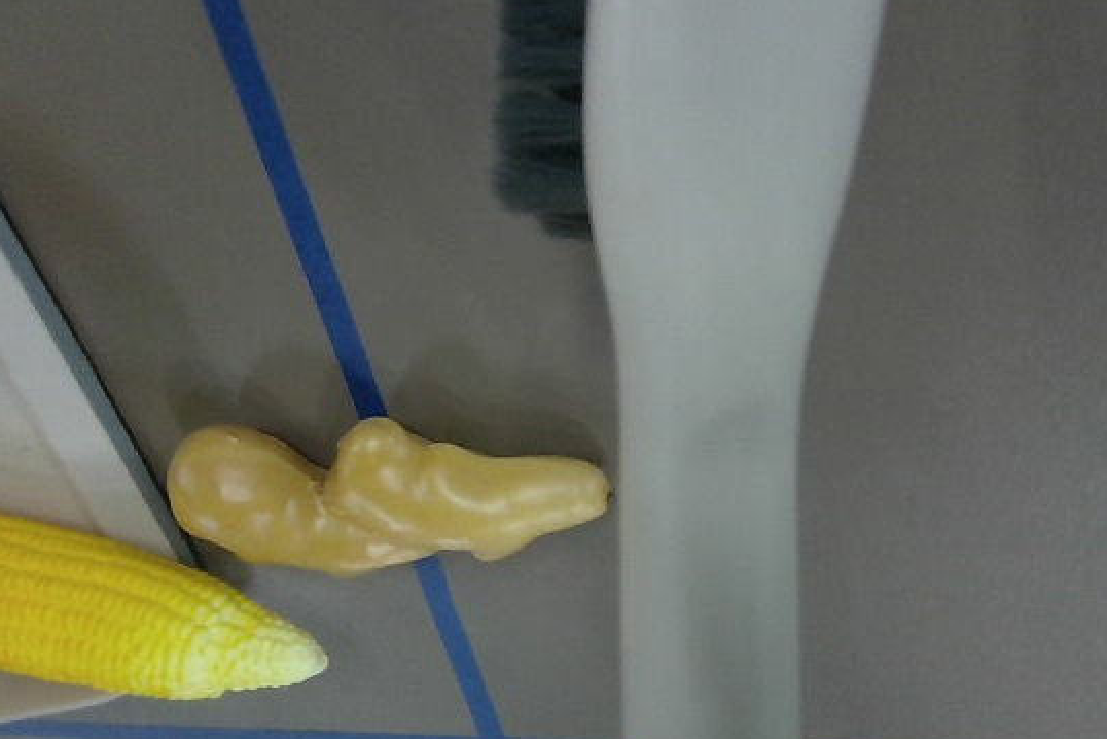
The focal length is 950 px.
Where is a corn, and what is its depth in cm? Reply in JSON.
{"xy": [68, 606], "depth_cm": 30.3}
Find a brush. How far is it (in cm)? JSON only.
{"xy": [735, 7], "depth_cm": 9.9}
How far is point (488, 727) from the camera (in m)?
0.34
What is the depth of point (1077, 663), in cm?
27.2
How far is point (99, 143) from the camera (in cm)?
26.3
